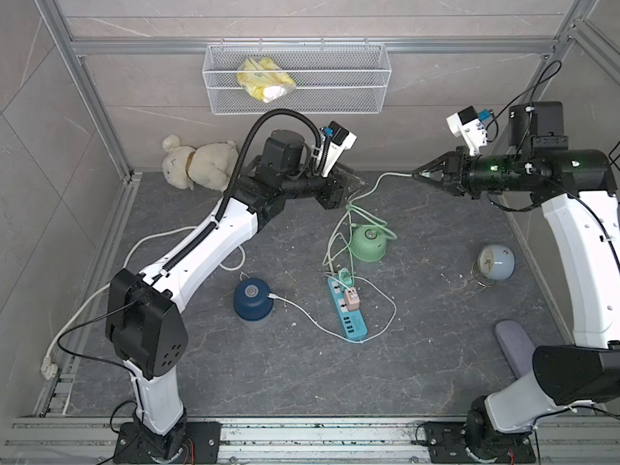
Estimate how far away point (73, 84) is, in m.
0.989
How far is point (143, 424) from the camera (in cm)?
63.9
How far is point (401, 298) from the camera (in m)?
0.954
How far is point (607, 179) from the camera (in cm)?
46.6
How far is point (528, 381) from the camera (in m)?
0.550
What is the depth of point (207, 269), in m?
0.531
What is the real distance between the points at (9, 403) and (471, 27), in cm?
131.0
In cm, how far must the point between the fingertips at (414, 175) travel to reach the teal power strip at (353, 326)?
38.9
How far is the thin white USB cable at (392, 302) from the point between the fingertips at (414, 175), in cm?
38.5
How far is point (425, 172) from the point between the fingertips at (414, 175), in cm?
2.2
